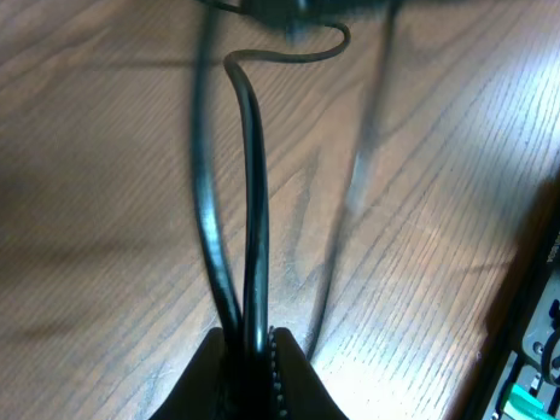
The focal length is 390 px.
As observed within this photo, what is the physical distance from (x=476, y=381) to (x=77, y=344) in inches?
11.59

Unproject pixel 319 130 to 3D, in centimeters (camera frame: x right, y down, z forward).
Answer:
(3.1, -6.4, 31.9)

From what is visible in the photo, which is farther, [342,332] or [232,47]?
[232,47]

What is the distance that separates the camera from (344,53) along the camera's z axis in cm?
34.2

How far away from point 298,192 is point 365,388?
0.494 ft

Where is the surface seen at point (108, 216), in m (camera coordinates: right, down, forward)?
(-0.116, 0.004, 0.257)

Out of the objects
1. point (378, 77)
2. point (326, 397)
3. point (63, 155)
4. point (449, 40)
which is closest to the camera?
point (326, 397)

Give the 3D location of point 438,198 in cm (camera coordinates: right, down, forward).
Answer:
(13.3, -1.0, 34.0)

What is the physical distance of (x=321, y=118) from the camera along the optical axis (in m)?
0.32

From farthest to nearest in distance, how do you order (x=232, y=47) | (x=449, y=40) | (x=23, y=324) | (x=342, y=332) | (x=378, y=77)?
(x=449, y=40) → (x=378, y=77) → (x=232, y=47) → (x=342, y=332) → (x=23, y=324)

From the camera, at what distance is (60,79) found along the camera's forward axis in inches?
10.44

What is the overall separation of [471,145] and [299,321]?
0.22 metres

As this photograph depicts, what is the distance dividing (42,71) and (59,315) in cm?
16.9

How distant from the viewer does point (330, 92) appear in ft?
1.08

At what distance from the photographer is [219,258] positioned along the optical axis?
27.3 centimetres

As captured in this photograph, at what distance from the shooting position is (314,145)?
0.32 metres

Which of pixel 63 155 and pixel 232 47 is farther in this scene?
pixel 232 47

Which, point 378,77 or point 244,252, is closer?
point 244,252

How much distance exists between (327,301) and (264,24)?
8.98 inches

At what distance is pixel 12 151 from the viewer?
24.6 centimetres

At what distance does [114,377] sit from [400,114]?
0.30 metres

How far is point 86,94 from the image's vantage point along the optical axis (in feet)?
0.88

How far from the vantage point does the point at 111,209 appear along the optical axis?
258mm
